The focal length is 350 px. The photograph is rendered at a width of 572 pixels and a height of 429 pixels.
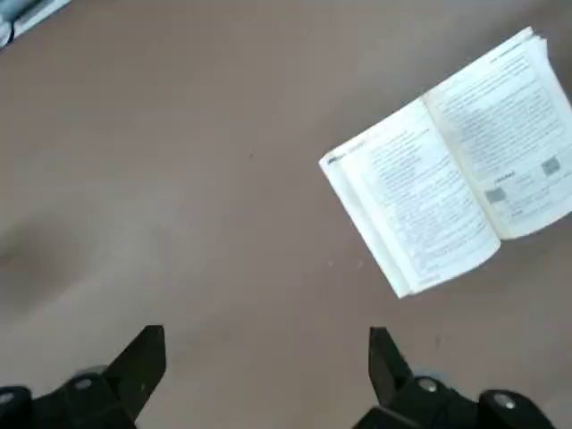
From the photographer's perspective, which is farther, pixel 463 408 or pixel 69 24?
pixel 69 24

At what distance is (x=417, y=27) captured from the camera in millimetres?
464

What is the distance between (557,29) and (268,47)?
391mm

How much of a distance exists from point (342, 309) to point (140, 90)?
0.426 meters

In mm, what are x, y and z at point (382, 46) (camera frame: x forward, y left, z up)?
(468, -130, 234)

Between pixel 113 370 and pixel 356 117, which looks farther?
pixel 356 117

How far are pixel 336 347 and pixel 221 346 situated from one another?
176 millimetres

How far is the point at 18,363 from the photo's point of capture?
531 millimetres

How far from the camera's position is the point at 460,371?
535 mm

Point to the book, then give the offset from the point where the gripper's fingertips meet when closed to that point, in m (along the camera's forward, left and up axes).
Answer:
[456,214], offset (0.310, -0.236, 0.057)

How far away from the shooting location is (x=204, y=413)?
54.4cm

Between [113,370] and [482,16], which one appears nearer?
[113,370]

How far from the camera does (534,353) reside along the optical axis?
0.531 m

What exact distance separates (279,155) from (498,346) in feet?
1.453

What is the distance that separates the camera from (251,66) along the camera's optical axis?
0.471 m

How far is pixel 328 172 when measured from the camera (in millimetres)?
492

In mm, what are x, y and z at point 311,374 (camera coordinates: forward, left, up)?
(535, -37, -241)

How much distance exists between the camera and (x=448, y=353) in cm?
53.1
